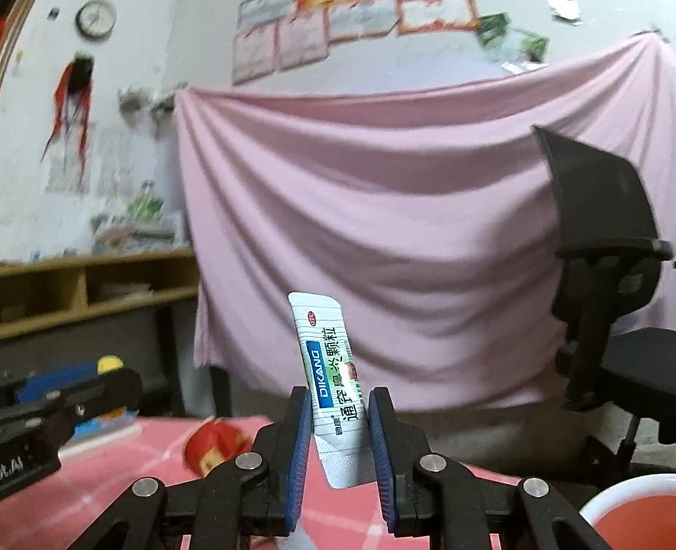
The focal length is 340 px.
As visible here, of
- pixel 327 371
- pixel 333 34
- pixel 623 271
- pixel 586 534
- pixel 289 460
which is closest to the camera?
pixel 586 534

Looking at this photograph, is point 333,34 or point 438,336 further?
point 333,34

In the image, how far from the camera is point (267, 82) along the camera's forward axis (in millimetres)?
1104

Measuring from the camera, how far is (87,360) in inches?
37.70

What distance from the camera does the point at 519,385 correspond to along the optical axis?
831 millimetres

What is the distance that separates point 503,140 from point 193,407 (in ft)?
5.029

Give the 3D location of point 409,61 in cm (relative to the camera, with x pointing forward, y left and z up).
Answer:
(93.8, -23.0, 69.9)

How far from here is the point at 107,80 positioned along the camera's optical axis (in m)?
0.981

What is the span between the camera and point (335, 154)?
38.68 inches

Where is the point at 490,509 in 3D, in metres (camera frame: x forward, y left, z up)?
(0.060, -0.036, -0.054)

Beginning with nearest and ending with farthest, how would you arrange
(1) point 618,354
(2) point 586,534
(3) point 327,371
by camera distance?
(2) point 586,534 → (3) point 327,371 → (1) point 618,354

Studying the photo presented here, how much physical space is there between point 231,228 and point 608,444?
1.475 m

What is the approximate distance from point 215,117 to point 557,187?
1.090 meters

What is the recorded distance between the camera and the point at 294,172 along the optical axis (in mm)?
1022

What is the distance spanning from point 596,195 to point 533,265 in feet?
0.890

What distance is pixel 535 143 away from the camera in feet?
2.619

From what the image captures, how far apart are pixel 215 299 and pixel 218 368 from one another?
12.56 inches

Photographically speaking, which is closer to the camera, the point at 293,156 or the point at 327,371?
the point at 327,371

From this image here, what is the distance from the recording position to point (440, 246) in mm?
884

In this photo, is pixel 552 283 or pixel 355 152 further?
pixel 355 152

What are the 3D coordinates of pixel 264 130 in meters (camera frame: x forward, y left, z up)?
(1.040, 0.238, 0.482)

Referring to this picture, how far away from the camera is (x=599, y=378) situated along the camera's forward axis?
42.8 cm

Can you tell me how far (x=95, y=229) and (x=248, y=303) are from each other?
0.669 metres
